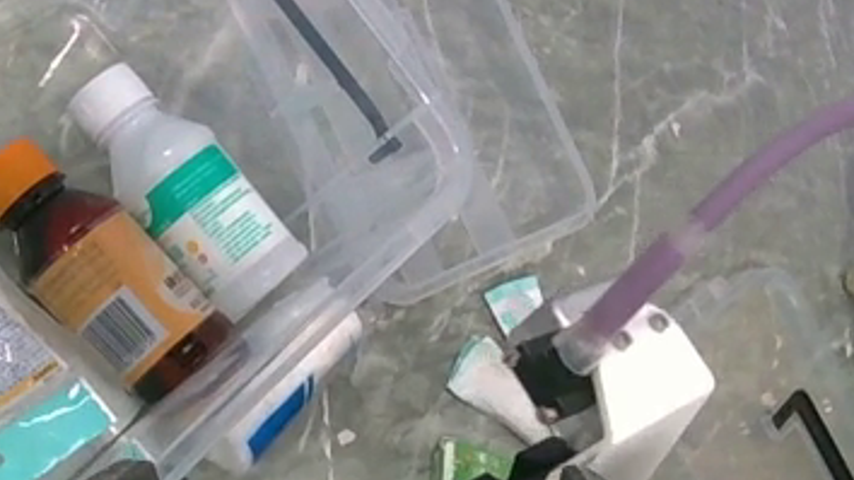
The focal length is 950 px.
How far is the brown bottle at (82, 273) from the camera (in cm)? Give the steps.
Actual span: about 4.2 cm
Edge pixels: (47, 307), (137, 224)
Span in the image = sqrt((137 - 47)^2 + (307 - 224)^2) = 122 px
Depth = focal length * actual span / span in the image = 950 * 4.2 / 122 = 32.7 cm
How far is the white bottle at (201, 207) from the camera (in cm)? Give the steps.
Actual span: about 9.9 cm
Edge pixels: (93, 82), (271, 288)
Span in the image = sqrt((271 - 93)^2 + (288 - 82)^2) = 272 px
Depth = focal length * actual span / span in the image = 950 * 9.9 / 272 = 34.6 cm
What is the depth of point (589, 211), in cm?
49.8
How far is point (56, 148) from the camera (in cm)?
36.7
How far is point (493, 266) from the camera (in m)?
0.473
